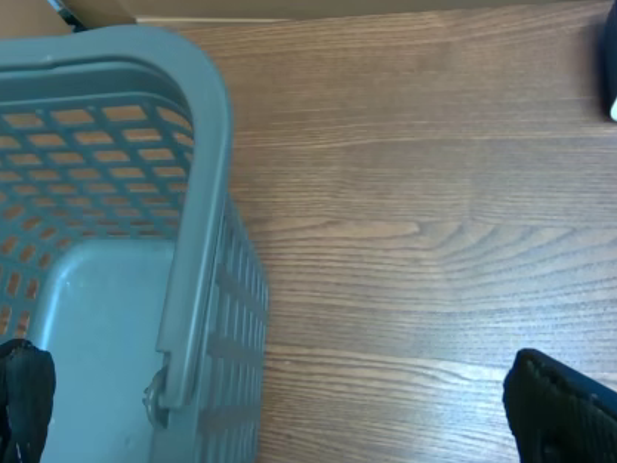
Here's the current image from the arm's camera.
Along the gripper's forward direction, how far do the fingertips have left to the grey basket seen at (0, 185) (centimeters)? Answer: 28.0 cm
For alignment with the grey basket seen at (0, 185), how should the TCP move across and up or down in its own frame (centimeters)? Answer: 22.0 cm to the left, 8.7 cm down
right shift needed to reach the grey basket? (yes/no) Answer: No
